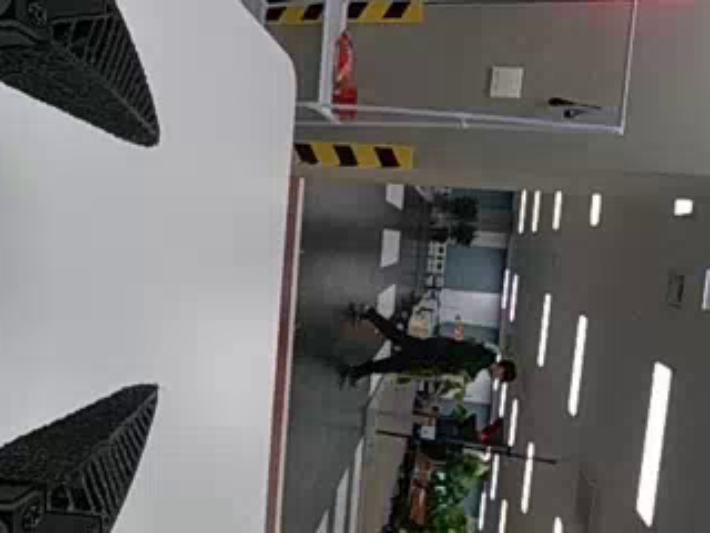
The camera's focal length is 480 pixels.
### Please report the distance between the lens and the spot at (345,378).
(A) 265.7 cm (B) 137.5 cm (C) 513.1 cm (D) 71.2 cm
(C)

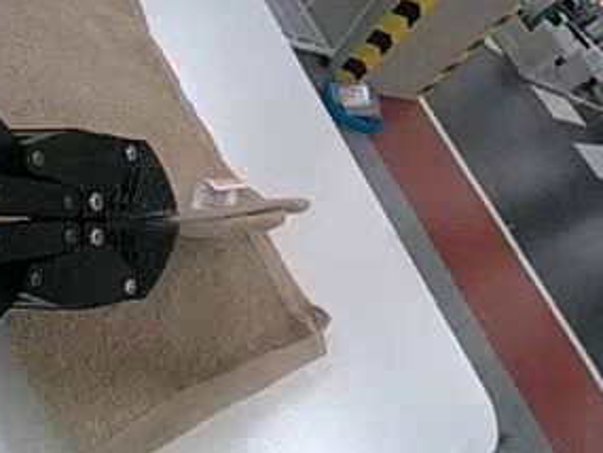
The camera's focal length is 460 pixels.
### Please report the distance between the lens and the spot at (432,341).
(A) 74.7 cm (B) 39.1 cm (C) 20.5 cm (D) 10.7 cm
(B)

